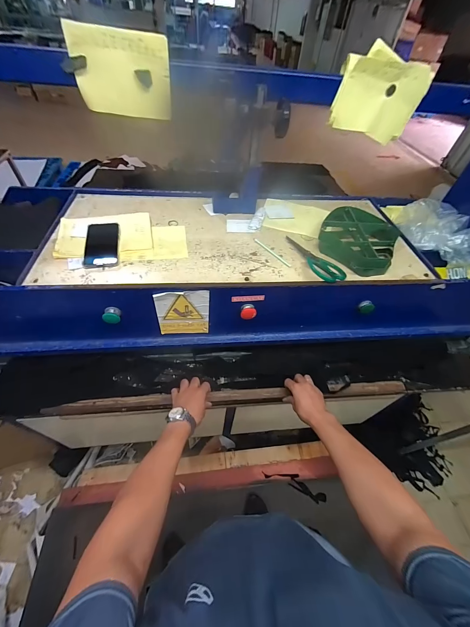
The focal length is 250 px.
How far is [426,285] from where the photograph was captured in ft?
2.15

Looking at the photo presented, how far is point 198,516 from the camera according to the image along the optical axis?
1.29m

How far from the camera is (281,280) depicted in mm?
625

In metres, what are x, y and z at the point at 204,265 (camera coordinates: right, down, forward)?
(-0.076, -0.121, 0.632)

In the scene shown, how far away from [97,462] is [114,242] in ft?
4.62

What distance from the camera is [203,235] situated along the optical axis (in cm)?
72.1

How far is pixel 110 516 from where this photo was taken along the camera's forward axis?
352mm

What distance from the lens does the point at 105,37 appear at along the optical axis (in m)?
0.54

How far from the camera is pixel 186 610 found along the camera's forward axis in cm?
22.0

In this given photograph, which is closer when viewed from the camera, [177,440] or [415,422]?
[177,440]

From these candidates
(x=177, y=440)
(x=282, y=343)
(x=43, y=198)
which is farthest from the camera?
(x=43, y=198)

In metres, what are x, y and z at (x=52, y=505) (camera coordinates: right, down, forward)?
(-0.945, 0.993, 1.295)

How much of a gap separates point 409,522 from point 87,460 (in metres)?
1.64

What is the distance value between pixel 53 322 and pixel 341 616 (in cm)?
72.3

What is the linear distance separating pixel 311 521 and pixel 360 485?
1156 mm

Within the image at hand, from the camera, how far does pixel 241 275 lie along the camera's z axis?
2.035 feet

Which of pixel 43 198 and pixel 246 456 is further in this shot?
pixel 246 456

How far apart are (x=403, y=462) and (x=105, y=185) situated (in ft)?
8.86

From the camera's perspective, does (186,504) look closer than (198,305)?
No

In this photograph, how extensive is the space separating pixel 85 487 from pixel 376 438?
1.70 m

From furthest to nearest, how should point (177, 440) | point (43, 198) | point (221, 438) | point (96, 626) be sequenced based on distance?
point (221, 438), point (43, 198), point (177, 440), point (96, 626)

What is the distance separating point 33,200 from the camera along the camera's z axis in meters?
0.82

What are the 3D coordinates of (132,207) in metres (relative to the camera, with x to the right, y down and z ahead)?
(-0.312, -0.322, 0.763)
